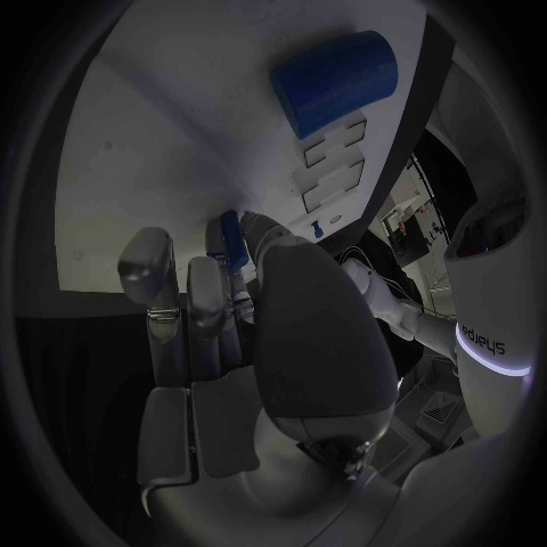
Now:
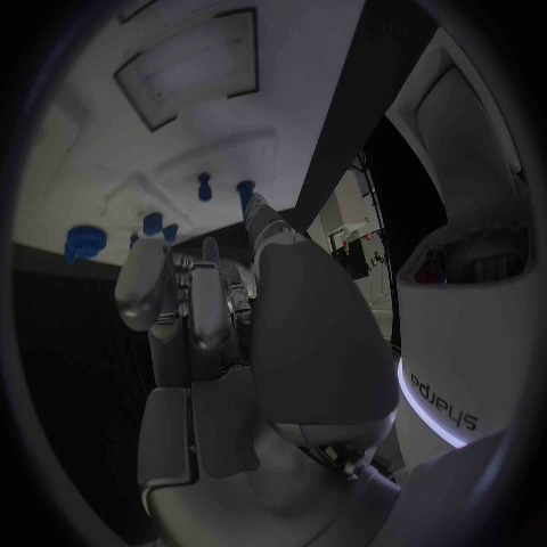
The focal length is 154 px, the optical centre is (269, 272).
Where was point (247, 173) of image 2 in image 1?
[339, 210]
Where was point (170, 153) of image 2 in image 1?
[300, 211]
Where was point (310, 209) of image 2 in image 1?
[372, 212]
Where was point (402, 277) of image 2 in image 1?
[447, 255]
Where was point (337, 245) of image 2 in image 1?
[393, 228]
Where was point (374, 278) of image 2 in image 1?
[436, 253]
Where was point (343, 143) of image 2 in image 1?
[393, 169]
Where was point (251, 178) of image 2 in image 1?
[340, 211]
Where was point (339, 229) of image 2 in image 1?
[391, 211]
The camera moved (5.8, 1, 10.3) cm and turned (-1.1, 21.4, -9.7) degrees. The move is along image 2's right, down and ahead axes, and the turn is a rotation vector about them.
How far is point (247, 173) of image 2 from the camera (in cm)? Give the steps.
In image 1: (339, 210)
Lens distortion: too large to triangulate
Depth by eye ≈ 14.8 cm
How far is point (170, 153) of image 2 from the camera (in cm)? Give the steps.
In image 1: (300, 211)
Lens distortion: too large to triangulate
Depth by eye ≈ 9.5 cm
